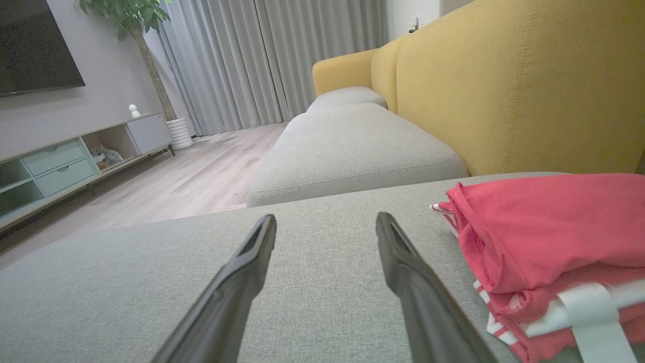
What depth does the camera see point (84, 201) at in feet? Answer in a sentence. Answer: It's 6.4 ft away.
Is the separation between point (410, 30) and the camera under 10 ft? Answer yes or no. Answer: Yes.
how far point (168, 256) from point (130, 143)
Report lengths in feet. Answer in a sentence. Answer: The distance is about 8.7 ft.
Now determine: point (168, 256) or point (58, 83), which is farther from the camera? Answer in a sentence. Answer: Point (58, 83), it's more distant.
